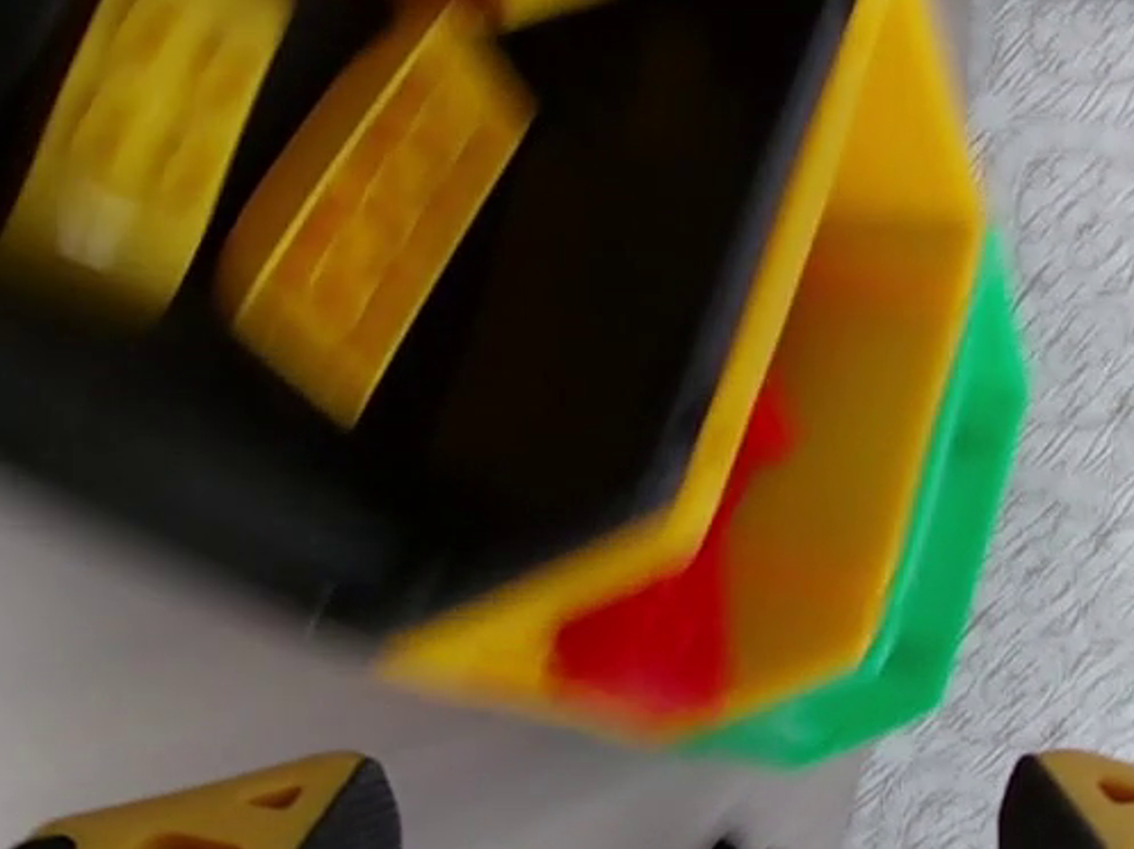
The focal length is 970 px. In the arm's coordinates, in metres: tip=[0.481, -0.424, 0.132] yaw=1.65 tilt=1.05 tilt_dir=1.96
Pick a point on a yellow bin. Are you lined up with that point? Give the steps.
Yellow bin: pixel (870, 348)
Spot straight below the gripper: (133, 564)
Gap right in the image ≈ 0.189 m
Gap up in the image ≈ 0.013 m
Image right, in the arm's axes = (cos(yaw), sin(yaw)) = (cos(1.65), sin(1.65)) = (-0.079, 0.997)
Image up, in the arm's axes = (-sin(yaw), cos(yaw)) = (-0.997, -0.079)
Move = gap right * image right + gap up * image up = 0.189 * (-0.079, 0.997) + 0.013 * (-0.997, -0.079) = (-0.028, 0.187) m
New position = tip + move = (0.481, -0.424) + (-0.028, 0.187) = (0.453, -0.237) m
Length of the move = sqrt((-0.028)^2 + 0.187^2) = 0.189 m
Lined up (within 0.02 m)? 0.189 >= 0.02, so no
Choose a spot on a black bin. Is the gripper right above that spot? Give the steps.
Black bin: pixel (117, 441)
Spot straight below the gripper: (133, 564)
Gap right in the image ≈ -0.021 m
Gap up in the image ≈ 0.036 m
Image right, in the arm's axes = (cos(yaw), sin(yaw)) = (cos(1.65), sin(1.65)) = (-0.079, 0.997)
Image up, in the arm's axes = (-sin(yaw), cos(yaw)) = (-0.997, -0.079)
Move = gap right * image right + gap up * image up = -0.021 * (-0.079, 0.997) + 0.036 * (-0.997, -0.079) = (-0.034, -0.024) m
New position = tip + move = (0.481, -0.424) + (-0.034, -0.024) = (0.447, -0.448) m
Length of the move = sqrt((-0.034)^2 + (-0.024)^2) = 0.042 m
Lined up (within 0.02 m)? 0.042 >= 0.02, so no
